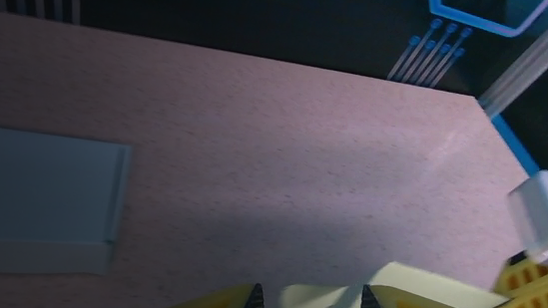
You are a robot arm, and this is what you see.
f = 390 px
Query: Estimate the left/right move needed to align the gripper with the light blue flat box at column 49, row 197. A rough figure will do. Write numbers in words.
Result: twenty centimetres left
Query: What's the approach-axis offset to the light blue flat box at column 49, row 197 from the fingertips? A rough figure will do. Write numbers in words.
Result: eighteen centimetres
